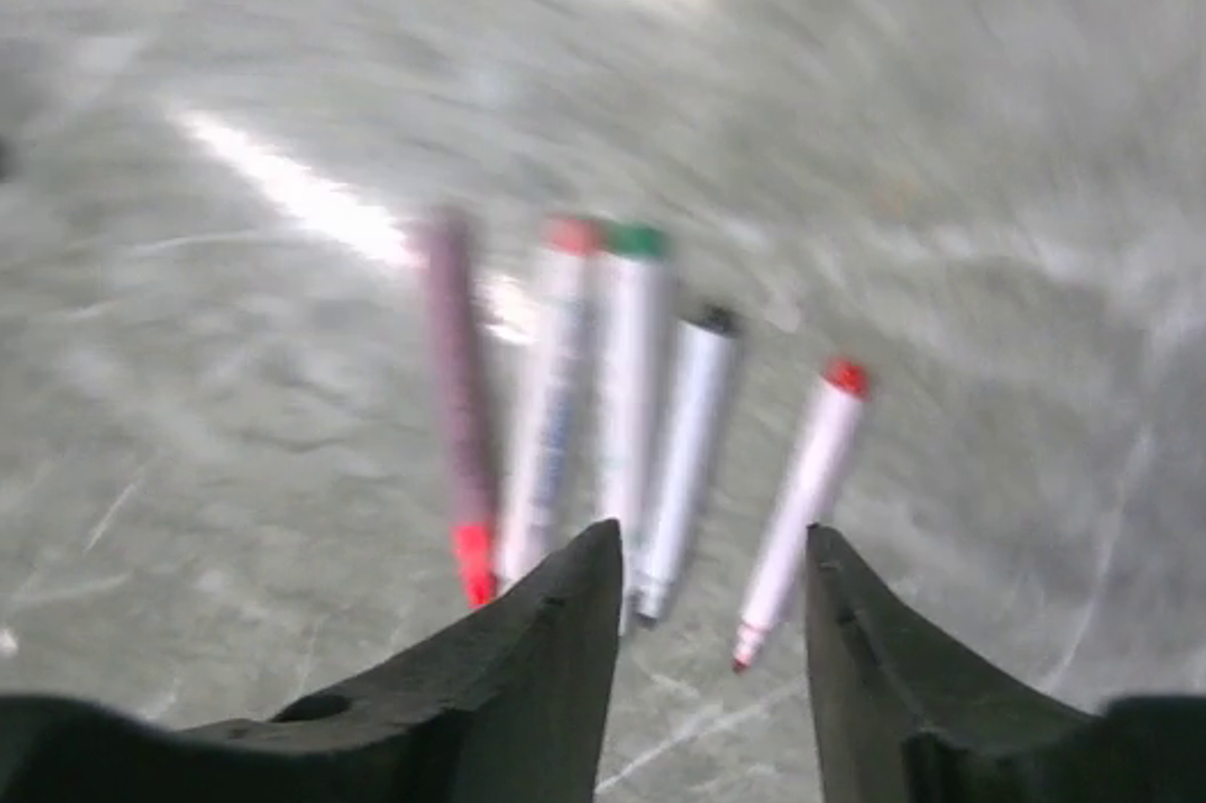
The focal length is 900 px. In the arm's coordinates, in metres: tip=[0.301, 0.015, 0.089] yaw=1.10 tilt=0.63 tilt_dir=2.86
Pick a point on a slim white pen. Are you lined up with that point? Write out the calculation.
Slim white pen: at (827, 438)
Going straight down, the gripper lands at: (763, 428)
Error right in the picture: about 0.016 m
Error up in the picture: about 0.000 m
Picture right, in the arm's axes = (cos(yaw), sin(yaw)) = (cos(1.10), sin(1.10)) = (0.454, 0.891)
Picture up, in the arm's axes = (-sin(yaw), cos(yaw)) = (-0.891, 0.454)
Move = error right * picture right + error up * picture up = 0.016 * (0.454, 0.891) + 0.000 * (-0.891, 0.454) = (0.007, 0.014) m
Target = tip + move = (0.301, 0.015) + (0.007, 0.014) = (0.308, 0.029) m
Length of the move = sqrt(0.007^2 + 0.014^2) = 0.016 m
Lined up (within 0.02 m)? 0.016 < 0.02, so yes
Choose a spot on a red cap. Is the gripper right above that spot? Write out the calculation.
Red cap: at (847, 376)
Going straight down, the gripper lands at: (763, 428)
Error right in the picture: about 0.020 m
Error up in the picture: about 0.015 m
Picture right, in the arm's axes = (cos(yaw), sin(yaw)) = (cos(1.10), sin(1.10)) = (0.454, 0.891)
Picture up, in the arm's axes = (-sin(yaw), cos(yaw)) = (-0.891, 0.454)
Move = error right * picture right + error up * picture up = 0.020 * (0.454, 0.891) + 0.015 * (-0.891, 0.454) = (-0.004, 0.025) m
Target = tip + move = (0.301, 0.015) + (-0.004, 0.025) = (0.297, 0.040) m
Length of the move = sqrt((-0.004)^2 + 0.025^2) = 0.025 m
Lined up (within 0.02 m)? 0.025 >= 0.02, so no
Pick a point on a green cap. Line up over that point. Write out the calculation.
Green cap: at (628, 239)
Going straight down, the gripper lands at: (763, 428)
Error right in the picture: about -0.032 m
Error up in the picture: about 0.047 m
Picture right, in the arm's axes = (cos(yaw), sin(yaw)) = (cos(1.10), sin(1.10)) = (0.454, 0.891)
Picture up, in the arm's axes = (-sin(yaw), cos(yaw)) = (-0.891, 0.454)
Move = error right * picture right + error up * picture up = -0.032 * (0.454, 0.891) + 0.047 * (-0.891, 0.454) = (-0.056, -0.007) m
Target = tip + move = (0.301, 0.015) + (-0.056, -0.007) = (0.245, 0.008) m
Length of the move = sqrt((-0.056)^2 + (-0.007)^2) = 0.056 m
Already lined up (within 0.02 m)? 0.056 >= 0.02, so no
